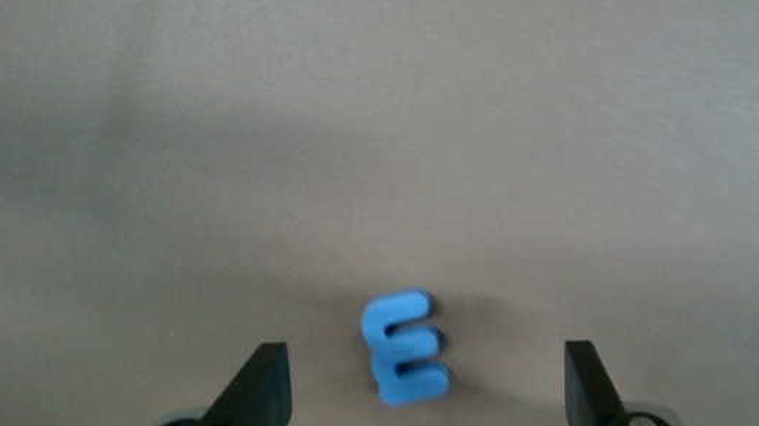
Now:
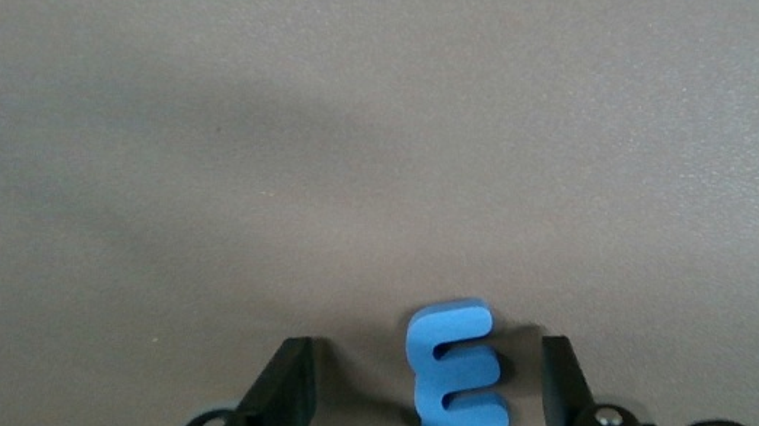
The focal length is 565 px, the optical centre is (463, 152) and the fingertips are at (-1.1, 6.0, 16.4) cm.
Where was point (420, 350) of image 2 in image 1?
[373, 330]
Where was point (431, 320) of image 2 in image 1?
[381, 306]
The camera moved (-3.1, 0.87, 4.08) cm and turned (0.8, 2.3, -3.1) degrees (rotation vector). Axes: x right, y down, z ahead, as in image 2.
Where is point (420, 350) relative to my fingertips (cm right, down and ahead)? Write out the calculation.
Match in image 1: (373, 330)
Lens distortion: small
Corrected for the turn = (373, 330) rotated by (-0.8, -2.3, 3.1) degrees = (339, 334)
Disparity in x = 339 - 420 = -81 px
Pixels from centre = 339 - 463 = -124 px
Depth = (focal length · move right - pixels from centre · move ahead) / disparity = (565 · (-3.1) - (-124) · 4.08) / (-81) = (-1751.5 - (-505.92)) / (-81) = -1245.58 / (-81) = 15.4 cm
Right of the camera = (x - centre x) · depth / focal length = (420 - 463) · 15.4 / 565 = -1.2 cm
Down from the camera = (y - centre y) · depth / focal length = (350 - 152) · 15.4 / 565 = 5.4 cm
Offset = (right, down, depth) - fingertips = (-1.2, 5.4, 15.4) - (-1.1, 6.0, 16.4) = (-0.1, -0.6, -1.0) cm
Is that point where the fingertips would close? yes
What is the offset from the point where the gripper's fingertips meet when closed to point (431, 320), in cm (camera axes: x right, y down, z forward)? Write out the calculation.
Match in image 1: (381, 306)
Lens distortion: small
Corrected for the turn = (381, 306) rotated by (-0.8, -2.3, 3.1) degrees = (349, 310)
Disparity in x = 349 - 431 = -82 px
Pixels from centre = 349 - 463 = -114 px
Depth = (focal length · move right - pixels from centre · move ahead) / disparity = (565 · (-3.1) - (-114) · 4.08) / (-82) = (-1751.5 - (-465.12)) / (-82) = -1286.38 / (-82) = 15.7 cm
Right of the camera = (x - centre x) · depth / focal length = (431 - 463) · 15.7 / 565 = -0.9 cm
Down from the camera = (y - centre y) · depth / focal length = (320 - 152) · 15.7 / 565 = 4.7 cm
Offset = (right, down, depth) - fingertips = (-0.9, 4.7, 15.7) - (-1.1, 6.0, 16.4) = (0.2, -1.3, -0.7) cm
Is that point where the fingertips would close? maybe
